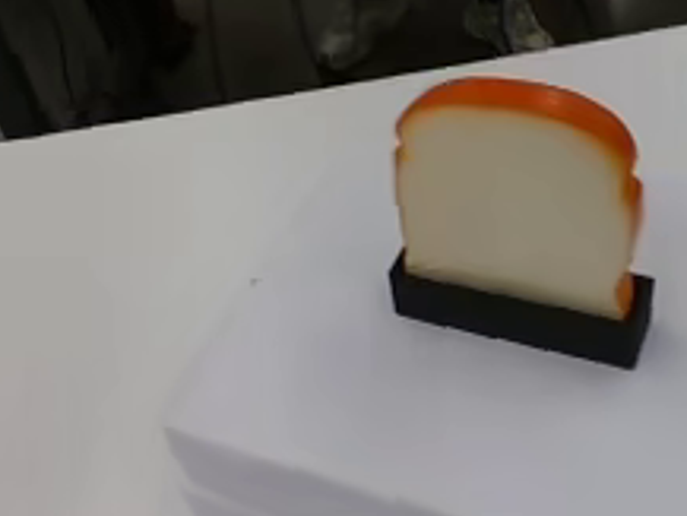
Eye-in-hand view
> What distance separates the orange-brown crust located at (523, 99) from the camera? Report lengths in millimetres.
That's 353mm.
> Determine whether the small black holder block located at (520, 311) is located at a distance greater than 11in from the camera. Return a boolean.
True
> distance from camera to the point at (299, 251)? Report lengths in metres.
The camera is 0.51m from the point at (299, 251).
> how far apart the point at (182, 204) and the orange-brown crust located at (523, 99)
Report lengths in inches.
~16in
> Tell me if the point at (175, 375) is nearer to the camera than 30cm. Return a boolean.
False
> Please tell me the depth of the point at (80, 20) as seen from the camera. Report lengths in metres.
2.08m.
